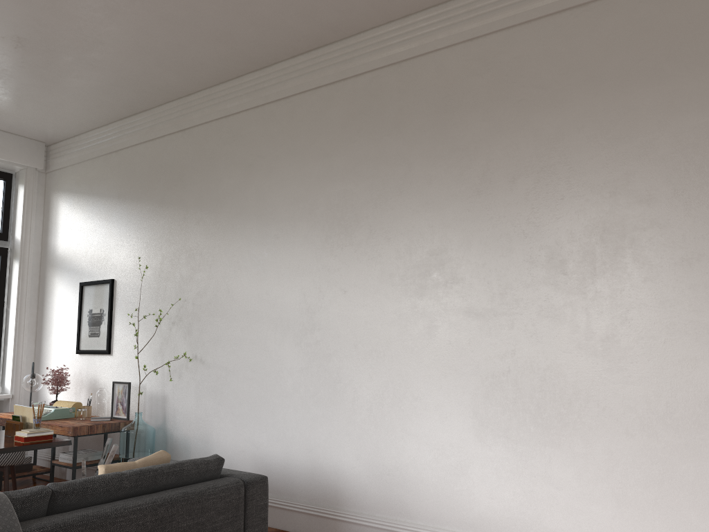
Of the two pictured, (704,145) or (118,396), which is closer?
(704,145)

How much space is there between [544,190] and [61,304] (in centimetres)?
581

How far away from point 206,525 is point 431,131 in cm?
304

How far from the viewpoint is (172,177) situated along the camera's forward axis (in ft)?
20.6

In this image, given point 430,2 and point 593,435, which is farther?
point 430,2

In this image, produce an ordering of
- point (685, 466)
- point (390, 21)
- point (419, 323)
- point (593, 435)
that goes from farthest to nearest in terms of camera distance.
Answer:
1. point (390, 21)
2. point (419, 323)
3. point (593, 435)
4. point (685, 466)

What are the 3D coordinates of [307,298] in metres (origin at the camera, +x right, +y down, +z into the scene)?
(-0.39, 0.16, 5.07)

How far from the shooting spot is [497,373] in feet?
13.3

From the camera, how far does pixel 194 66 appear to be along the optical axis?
5.57 m

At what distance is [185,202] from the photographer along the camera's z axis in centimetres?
611

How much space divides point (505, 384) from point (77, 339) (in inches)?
199

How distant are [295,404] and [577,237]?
2569mm

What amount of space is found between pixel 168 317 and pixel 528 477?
12.4 feet

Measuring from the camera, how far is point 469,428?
13.5 ft

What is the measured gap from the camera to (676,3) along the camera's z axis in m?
3.62

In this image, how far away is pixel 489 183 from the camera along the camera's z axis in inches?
166

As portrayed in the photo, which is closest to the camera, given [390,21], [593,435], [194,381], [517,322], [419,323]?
[593,435]

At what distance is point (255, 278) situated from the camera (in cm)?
544

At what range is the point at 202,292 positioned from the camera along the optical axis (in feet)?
19.1

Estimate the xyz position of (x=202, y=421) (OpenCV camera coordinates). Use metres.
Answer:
(-1.40, 1.31, 5.66)

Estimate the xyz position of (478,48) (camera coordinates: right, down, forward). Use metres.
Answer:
(0.88, -1.64, 4.36)

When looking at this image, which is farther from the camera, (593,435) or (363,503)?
(363,503)

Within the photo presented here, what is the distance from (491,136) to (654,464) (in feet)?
7.52
